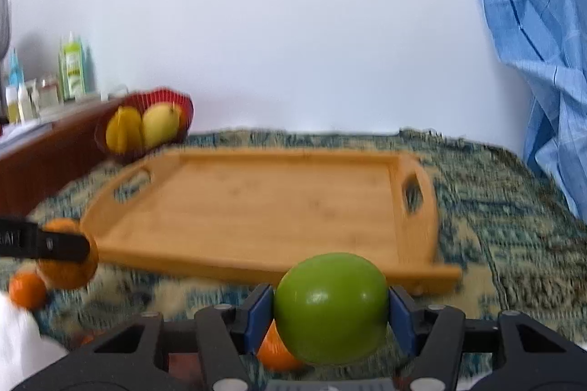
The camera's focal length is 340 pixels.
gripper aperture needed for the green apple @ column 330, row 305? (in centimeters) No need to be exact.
4 cm
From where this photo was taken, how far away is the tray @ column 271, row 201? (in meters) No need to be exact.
0.37 m
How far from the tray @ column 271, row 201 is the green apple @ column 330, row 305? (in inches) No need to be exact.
10 in
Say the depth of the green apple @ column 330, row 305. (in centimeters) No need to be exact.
12 cm
